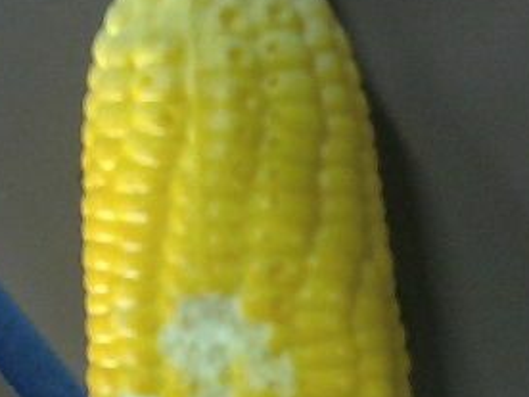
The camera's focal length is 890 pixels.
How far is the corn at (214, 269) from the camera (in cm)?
12.5
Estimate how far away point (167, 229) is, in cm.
11.6
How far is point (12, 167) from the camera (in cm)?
15.3
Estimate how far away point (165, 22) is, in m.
0.117
